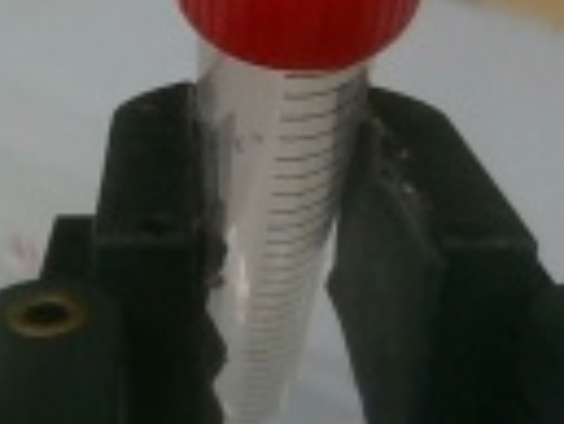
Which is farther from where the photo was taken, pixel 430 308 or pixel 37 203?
pixel 37 203

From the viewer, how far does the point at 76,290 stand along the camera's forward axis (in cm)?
7.3

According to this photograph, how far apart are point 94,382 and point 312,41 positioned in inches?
1.08

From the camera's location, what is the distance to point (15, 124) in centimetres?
28.4

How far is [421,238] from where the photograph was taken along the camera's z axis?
7.8cm

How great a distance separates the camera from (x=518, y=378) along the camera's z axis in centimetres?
7.9

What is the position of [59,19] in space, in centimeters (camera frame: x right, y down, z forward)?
(-7.6, -6.5, 31.4)

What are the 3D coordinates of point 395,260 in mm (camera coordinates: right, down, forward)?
(9, 4, 84)

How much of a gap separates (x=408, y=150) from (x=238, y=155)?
0.02 m

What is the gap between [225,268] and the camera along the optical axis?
9.6cm

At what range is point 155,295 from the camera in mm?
76

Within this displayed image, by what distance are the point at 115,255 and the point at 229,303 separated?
2.8cm

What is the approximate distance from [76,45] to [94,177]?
0.189ft

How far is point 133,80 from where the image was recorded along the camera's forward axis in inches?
11.84

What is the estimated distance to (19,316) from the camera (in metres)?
0.07

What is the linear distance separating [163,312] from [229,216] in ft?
0.05

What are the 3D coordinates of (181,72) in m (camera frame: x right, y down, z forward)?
(-0.033, -0.046, 0.306)

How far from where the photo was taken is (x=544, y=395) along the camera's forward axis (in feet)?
0.24
